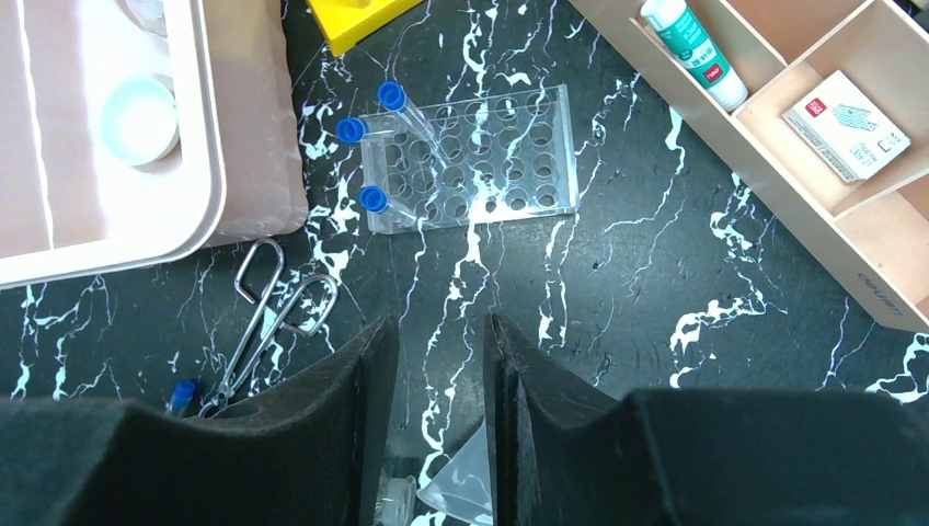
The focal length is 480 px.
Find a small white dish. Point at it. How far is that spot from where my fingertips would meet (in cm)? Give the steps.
Where the fingertips would meet: at (438, 322), depth: about 14.9 cm
Small white dish: at (140, 130), depth: about 34.7 cm
Ahead = object depth - fingertip depth = 34.7 - 14.9 = 19.8 cm
Right of the fingertips: about -23.1 cm
Down from the fingertips: about -11.8 cm
Total distance = sqrt(ahead^2 + right^2 + down^2) = sqrt(19.8^2 + (-23.1)^2 + (-11.8)^2) = 32.6 cm
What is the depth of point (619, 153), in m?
0.314
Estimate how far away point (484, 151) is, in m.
0.324
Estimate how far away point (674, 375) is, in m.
0.307
